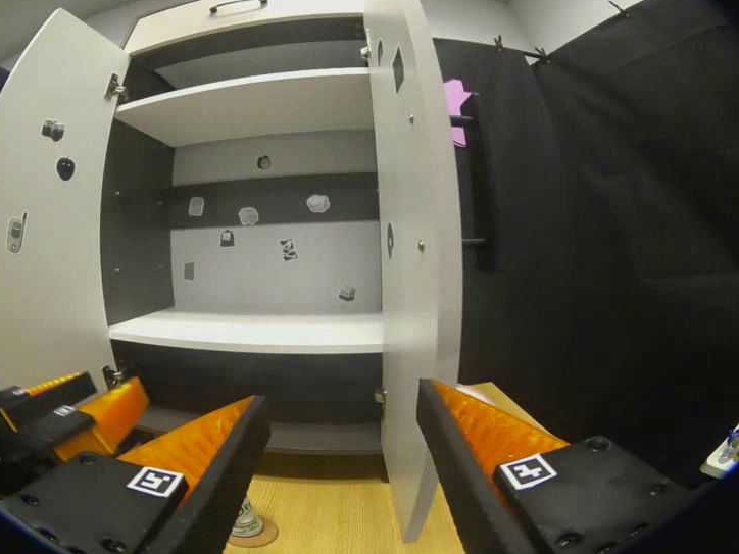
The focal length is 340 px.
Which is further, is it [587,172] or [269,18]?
[587,172]

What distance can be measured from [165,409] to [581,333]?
4.008 feet

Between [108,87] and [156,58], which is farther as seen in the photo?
[156,58]

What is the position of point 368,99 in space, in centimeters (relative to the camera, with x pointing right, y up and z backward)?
(0.8, 36.3, -51.1)

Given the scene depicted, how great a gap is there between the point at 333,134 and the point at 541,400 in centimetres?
122.6

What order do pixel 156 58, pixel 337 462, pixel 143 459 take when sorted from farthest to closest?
pixel 337 462 > pixel 156 58 > pixel 143 459

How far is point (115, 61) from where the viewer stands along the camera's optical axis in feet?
1.063

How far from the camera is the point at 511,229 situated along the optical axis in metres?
0.953

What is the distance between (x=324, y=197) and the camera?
0.758 meters

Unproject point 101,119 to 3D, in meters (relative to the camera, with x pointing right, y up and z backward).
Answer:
(-0.450, 0.298, -0.349)

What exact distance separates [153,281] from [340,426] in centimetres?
54.0

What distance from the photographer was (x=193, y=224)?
0.728 metres

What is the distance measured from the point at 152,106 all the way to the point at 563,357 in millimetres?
1412

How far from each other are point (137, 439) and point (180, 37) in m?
0.916

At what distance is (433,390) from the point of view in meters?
0.142

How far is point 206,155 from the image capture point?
705 mm

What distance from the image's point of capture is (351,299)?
0.790 meters

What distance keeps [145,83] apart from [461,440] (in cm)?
79.4

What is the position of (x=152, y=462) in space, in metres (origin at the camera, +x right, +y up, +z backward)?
(-0.070, -0.074, -0.075)

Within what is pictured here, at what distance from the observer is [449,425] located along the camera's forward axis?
0.356 feet

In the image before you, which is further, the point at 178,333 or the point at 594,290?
the point at 594,290

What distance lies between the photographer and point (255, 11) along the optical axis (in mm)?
366

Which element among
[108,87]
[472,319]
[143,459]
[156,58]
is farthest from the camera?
[472,319]
